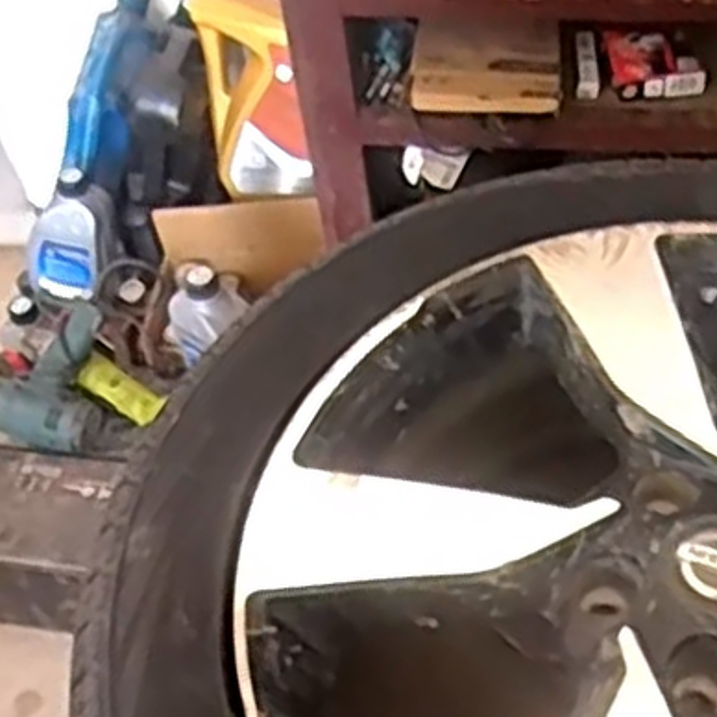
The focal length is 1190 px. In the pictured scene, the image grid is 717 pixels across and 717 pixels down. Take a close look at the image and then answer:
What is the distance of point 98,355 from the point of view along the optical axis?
1.654 meters

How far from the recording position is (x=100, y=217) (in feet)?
5.421

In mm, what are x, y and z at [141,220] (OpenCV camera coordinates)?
(-318, -202, 1775)

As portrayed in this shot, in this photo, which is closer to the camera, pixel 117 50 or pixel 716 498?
pixel 716 498

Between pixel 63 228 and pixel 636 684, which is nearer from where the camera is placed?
pixel 636 684

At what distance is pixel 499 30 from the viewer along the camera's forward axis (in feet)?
4.442

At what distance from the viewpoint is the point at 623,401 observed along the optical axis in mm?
665

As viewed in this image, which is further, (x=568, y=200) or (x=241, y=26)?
(x=241, y=26)

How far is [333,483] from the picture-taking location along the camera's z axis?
648mm

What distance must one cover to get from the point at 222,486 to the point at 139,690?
12.3 cm

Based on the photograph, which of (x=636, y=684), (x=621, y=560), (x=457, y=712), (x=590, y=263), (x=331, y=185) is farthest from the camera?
(x=331, y=185)

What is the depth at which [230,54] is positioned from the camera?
67.67 inches

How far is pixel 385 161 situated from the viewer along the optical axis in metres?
1.384

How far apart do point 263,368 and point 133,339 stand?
106.0 cm

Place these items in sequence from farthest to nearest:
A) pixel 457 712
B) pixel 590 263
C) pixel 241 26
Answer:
pixel 241 26 > pixel 457 712 > pixel 590 263

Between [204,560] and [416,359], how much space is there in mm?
186

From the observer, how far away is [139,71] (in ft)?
5.463

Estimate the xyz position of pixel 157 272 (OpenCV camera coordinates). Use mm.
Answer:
(-298, -128, 1798)

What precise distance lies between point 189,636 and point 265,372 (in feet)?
0.553

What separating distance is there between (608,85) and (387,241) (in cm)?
68.0

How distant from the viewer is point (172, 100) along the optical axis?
163.9cm

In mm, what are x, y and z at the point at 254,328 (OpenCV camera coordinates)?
(-62, -18, 720)
